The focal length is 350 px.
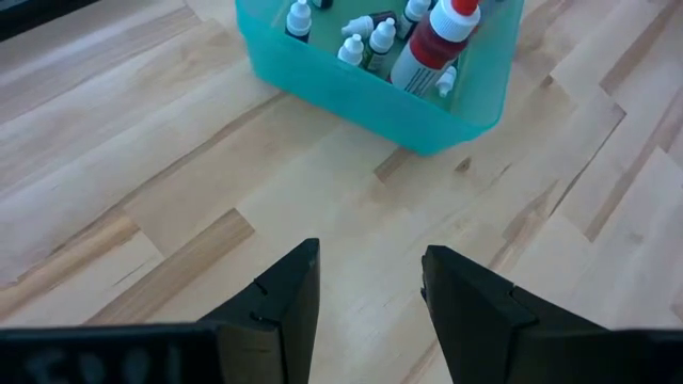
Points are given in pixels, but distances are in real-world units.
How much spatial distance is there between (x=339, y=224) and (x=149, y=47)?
19.2 centimetres

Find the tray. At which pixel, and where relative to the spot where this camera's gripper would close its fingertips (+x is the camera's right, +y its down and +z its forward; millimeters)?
(363, 96), offset (3, -86, 124)

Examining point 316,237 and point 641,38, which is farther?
point 641,38

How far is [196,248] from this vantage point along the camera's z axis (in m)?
0.224

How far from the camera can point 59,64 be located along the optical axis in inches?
9.26

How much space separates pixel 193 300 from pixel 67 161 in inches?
4.77

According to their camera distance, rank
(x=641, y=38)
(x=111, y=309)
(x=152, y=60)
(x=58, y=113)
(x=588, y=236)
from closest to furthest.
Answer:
1. (x=111, y=309)
2. (x=58, y=113)
3. (x=152, y=60)
4. (x=588, y=236)
5. (x=641, y=38)

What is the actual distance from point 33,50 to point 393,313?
30.6 cm

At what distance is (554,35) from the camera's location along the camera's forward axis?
1.200 ft

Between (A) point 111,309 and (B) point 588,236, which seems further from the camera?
(B) point 588,236

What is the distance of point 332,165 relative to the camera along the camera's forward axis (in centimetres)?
26.2

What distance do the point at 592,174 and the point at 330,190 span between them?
0.254 metres

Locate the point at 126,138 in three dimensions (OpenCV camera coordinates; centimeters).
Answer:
(-14.8, -3.9, 23.2)

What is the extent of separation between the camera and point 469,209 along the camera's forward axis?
0.280 metres

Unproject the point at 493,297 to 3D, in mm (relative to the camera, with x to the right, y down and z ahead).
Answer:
(30, 21, 70)

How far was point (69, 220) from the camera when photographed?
0.211 m

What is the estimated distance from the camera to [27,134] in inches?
8.61

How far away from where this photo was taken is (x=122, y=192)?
0.730 ft
